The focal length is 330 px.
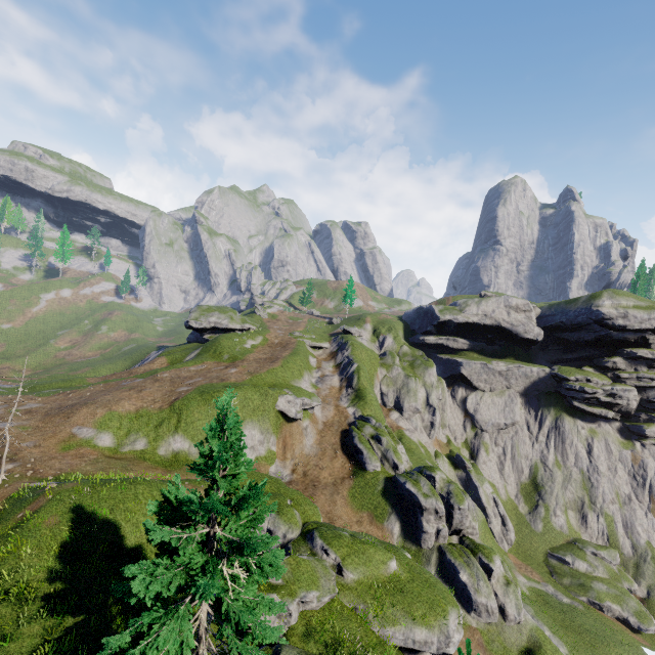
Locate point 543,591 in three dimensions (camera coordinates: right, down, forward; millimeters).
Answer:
(27408, 33369, 41469)

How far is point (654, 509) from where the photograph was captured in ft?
168

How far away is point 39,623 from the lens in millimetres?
13883

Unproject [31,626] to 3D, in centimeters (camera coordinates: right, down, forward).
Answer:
(-1239, 1252, 1370)

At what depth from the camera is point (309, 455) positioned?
37.5 metres

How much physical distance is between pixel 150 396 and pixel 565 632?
5230 centimetres

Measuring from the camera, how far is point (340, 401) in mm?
46656

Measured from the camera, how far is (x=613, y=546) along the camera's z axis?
161ft

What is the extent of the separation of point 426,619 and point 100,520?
61.8 feet

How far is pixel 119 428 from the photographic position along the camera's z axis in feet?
107

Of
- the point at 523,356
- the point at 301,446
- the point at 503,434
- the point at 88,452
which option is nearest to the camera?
the point at 88,452

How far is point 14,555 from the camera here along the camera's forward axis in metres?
16.2

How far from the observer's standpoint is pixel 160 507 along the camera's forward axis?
1109 cm

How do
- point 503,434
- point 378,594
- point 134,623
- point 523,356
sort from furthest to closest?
point 523,356 > point 503,434 > point 378,594 > point 134,623

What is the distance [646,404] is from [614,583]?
1223 inches

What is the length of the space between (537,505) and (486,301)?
3654cm

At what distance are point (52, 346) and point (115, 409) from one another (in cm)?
6252

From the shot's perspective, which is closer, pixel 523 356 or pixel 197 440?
pixel 197 440

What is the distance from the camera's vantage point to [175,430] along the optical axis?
33812mm

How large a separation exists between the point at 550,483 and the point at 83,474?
212 feet

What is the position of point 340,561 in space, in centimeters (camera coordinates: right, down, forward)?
(76, 1389, 1945)

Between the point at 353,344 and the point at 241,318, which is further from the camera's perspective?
the point at 241,318
